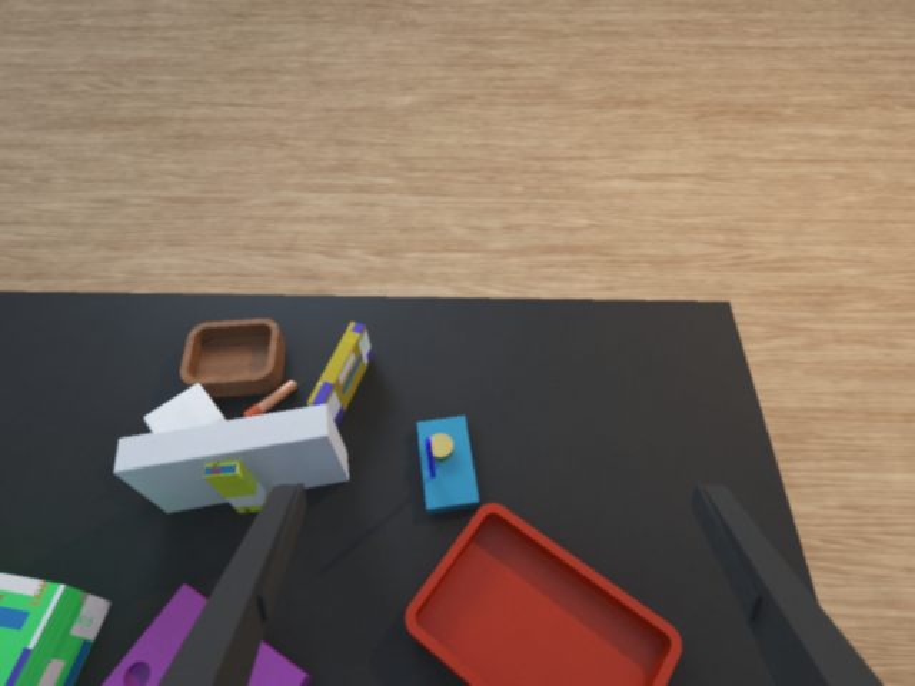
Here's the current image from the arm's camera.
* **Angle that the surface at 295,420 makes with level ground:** 0°
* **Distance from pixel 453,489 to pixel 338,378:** 116 millimetres
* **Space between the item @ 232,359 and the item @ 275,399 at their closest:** 6 millimetres
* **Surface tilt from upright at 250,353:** 90°
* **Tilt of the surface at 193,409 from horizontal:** 0°
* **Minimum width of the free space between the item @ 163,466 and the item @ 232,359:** 63 millimetres
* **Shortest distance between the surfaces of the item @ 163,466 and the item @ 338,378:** 17 millimetres
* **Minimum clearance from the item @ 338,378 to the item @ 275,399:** 30 millimetres
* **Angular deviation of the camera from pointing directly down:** 34°
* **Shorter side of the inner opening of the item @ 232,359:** 48 millimetres
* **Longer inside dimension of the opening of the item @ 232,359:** 62 millimetres
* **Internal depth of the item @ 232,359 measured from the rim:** 17 millimetres
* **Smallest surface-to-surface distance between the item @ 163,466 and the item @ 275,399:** 36 millimetres
